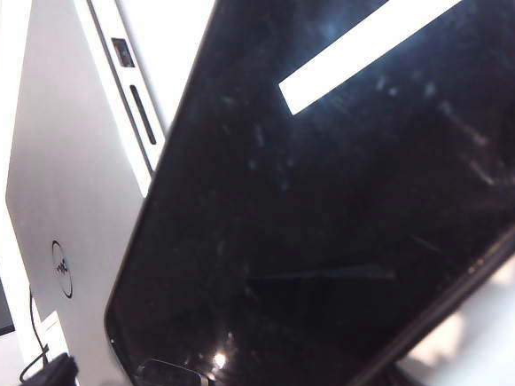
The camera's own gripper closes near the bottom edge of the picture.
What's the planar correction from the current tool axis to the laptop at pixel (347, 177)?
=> 2.5 centimetres to the right, 4.7 centimetres up.
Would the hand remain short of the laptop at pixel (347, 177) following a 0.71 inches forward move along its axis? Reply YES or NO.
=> NO.
